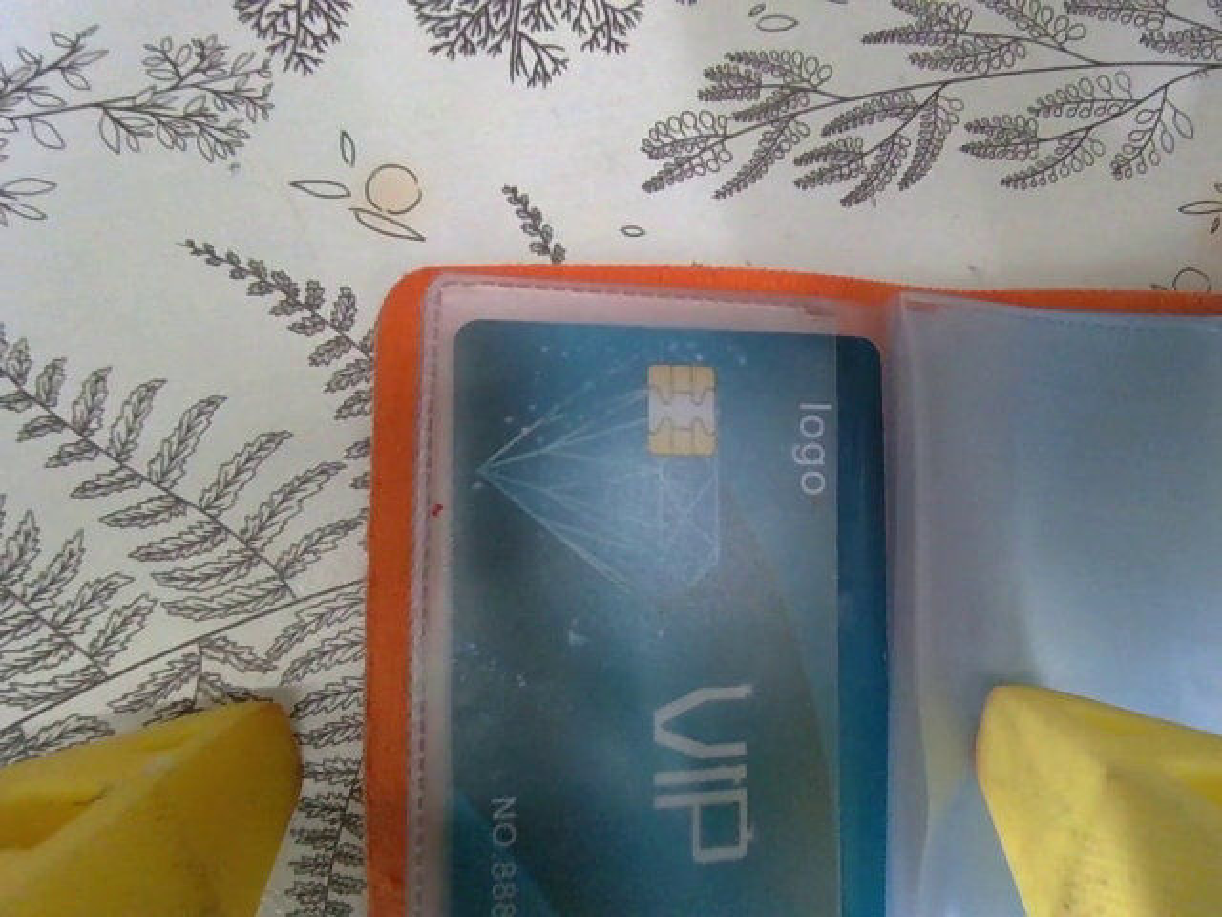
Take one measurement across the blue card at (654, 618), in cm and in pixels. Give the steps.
Real span ≈ 5.3 cm
Edges: (451, 618), (883, 618)
Span in the image = 883 - 451 = 432 px
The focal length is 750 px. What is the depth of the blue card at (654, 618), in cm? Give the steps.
Depth = focal length × real span / span in the image = 750 × 5.3 / 432 = 9.2 cm
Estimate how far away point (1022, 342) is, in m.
0.097
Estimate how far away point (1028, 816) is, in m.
0.083
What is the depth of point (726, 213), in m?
0.107
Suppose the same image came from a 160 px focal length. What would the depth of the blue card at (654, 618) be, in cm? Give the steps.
Depth = focal length × real span / span in the image = 160 × 5.3 / 432 = 2.0 cm
